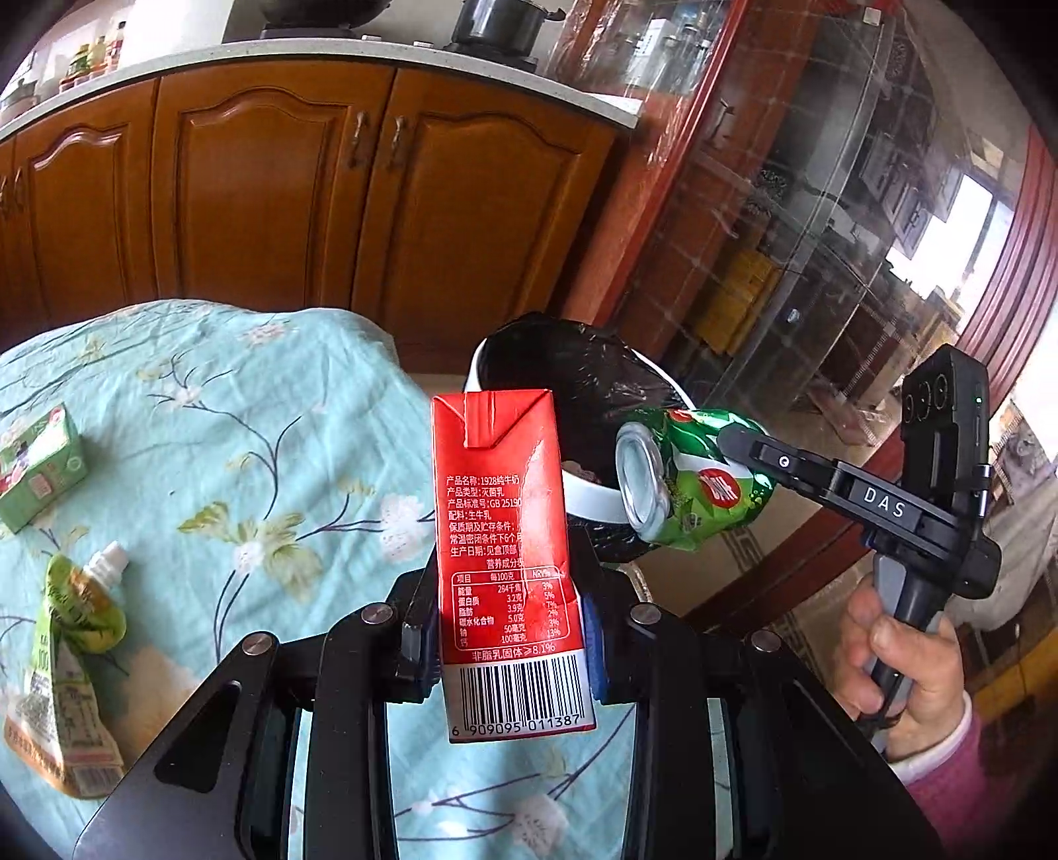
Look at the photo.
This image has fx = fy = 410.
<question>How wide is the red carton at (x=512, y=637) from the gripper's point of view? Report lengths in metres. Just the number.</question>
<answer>0.029</answer>
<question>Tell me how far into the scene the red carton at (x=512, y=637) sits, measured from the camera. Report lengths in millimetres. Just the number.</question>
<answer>82</answer>
